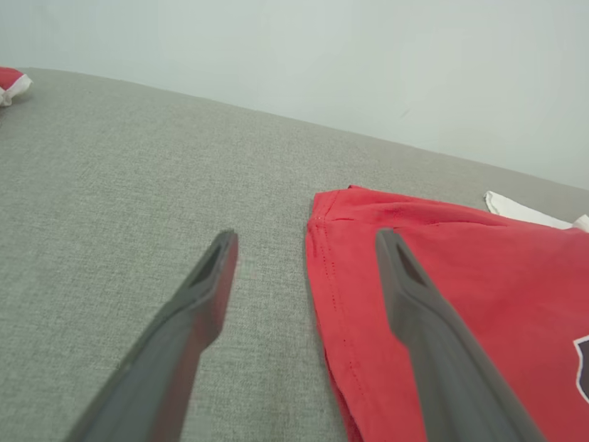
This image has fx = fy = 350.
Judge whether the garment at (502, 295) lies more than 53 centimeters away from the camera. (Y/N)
N
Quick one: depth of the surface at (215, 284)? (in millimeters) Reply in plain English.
The surface at (215, 284) appears at a camera distance of 86 millimeters.
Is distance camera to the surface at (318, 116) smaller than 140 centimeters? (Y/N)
Y
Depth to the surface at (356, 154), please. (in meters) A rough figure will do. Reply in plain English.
The surface at (356, 154) sits 0.38 meters from the camera.
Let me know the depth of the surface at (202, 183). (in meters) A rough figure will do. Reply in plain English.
The z-distance from the camera to the surface at (202, 183) is 0.27 meters.
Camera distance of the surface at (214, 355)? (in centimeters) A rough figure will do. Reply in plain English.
The distance between the lens and the surface at (214, 355) is 17 centimeters.
